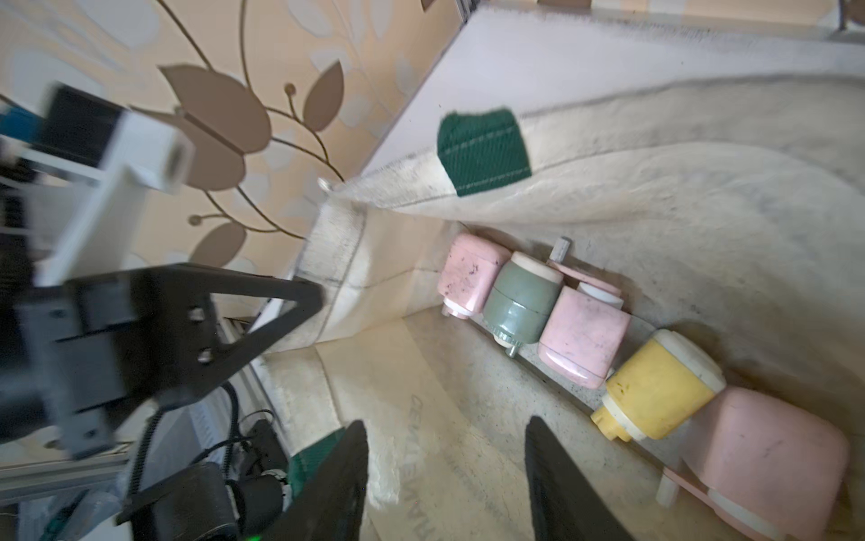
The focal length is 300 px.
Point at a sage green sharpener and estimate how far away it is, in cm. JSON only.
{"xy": [524, 295], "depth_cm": 26.3}
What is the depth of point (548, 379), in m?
0.301
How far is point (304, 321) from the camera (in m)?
0.202
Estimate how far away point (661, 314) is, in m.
0.248
